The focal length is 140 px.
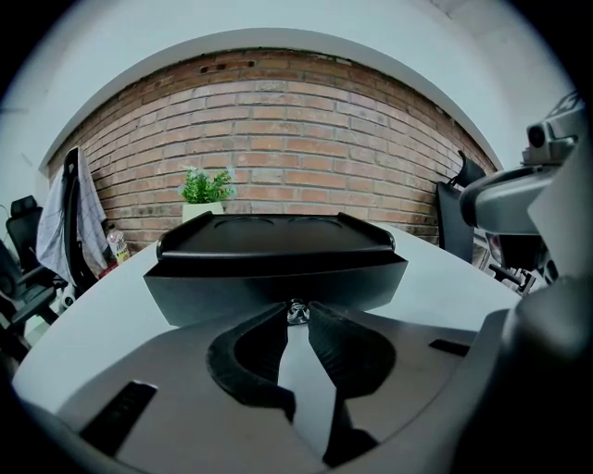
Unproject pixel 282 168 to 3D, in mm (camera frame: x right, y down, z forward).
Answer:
(-48, -243, 479)

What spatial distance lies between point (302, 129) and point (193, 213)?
1.524 ft

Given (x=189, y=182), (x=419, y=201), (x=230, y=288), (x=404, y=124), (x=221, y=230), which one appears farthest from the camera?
(x=419, y=201)

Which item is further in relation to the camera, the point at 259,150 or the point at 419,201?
the point at 419,201

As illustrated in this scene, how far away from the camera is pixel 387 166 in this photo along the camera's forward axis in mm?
510

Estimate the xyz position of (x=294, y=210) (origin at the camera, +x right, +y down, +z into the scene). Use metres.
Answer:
(-0.004, -0.094, 0.539)

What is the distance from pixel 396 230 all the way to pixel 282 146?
55.3 centimetres

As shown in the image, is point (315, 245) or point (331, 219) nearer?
point (315, 245)

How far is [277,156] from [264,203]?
0.584 feet

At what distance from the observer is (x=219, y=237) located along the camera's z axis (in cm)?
14.5

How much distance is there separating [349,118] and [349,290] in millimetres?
619

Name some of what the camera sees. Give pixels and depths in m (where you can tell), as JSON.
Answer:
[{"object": "small silver knob", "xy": [296, 314]}, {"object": "lid", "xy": [279, 243], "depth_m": 0.141}]

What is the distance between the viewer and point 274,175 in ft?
1.593

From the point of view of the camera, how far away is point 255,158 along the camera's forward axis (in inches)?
18.02

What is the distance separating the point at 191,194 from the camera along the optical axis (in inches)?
13.40

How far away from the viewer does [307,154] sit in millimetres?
471

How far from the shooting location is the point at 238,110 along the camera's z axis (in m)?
0.387

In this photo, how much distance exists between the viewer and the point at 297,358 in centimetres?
9.8
